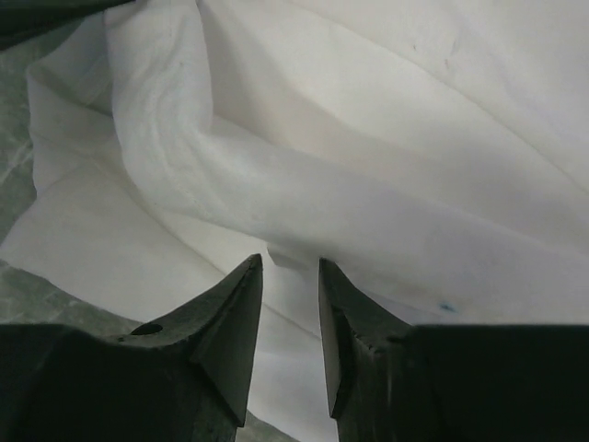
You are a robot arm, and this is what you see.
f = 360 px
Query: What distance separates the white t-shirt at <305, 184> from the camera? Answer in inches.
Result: 5.4 inches
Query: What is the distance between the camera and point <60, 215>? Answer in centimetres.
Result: 17.1 centimetres
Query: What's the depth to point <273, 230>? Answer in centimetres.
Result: 14.6 centimetres
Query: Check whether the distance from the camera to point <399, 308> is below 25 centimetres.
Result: yes
